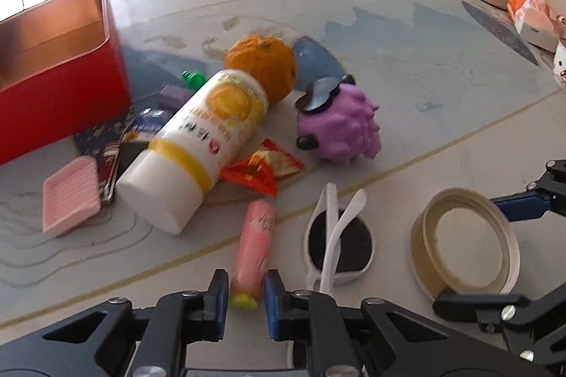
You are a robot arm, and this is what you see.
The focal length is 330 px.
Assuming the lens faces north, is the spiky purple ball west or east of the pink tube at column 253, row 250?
east

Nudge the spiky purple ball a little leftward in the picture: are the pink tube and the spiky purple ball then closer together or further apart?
closer together

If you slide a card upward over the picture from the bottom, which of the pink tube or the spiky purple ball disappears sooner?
the pink tube

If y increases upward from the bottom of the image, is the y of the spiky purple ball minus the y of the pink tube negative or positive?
positive

